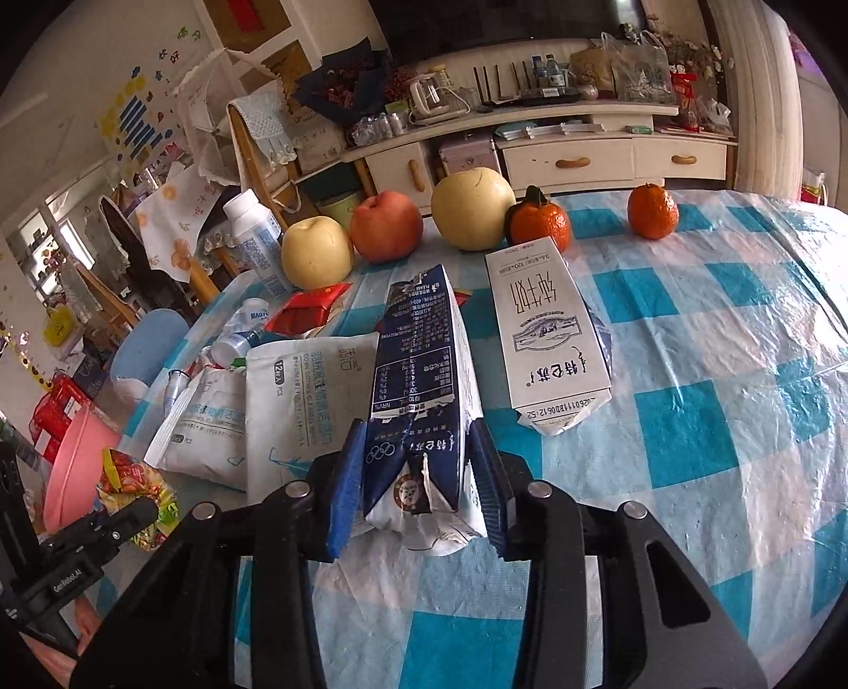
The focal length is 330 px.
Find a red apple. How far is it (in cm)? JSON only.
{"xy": [387, 226], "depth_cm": 30.1}
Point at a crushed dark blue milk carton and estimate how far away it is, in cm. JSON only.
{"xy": [419, 489], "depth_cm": 9.6}
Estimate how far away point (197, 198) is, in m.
1.063
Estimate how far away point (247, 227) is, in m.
0.304
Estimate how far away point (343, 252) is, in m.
0.316
